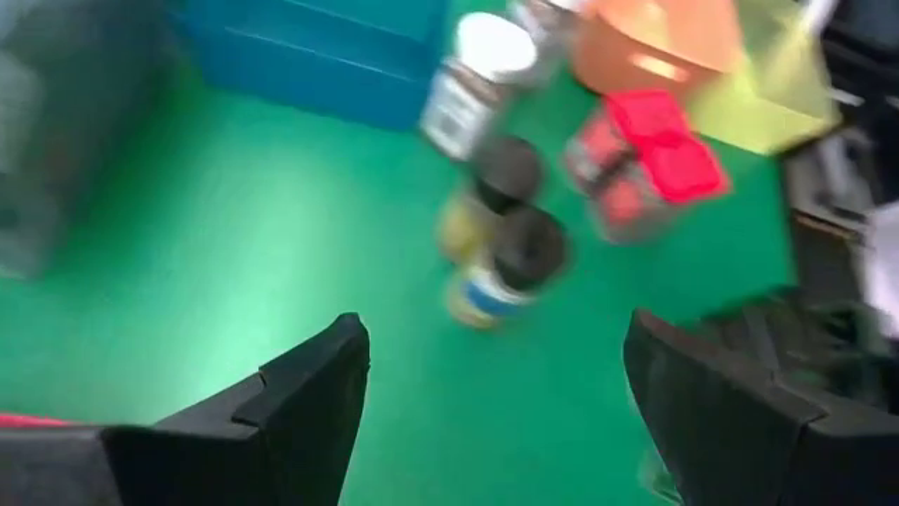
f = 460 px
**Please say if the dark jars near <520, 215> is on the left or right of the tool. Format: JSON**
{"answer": "right"}

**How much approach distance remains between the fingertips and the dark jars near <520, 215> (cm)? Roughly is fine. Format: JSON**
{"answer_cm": 14}

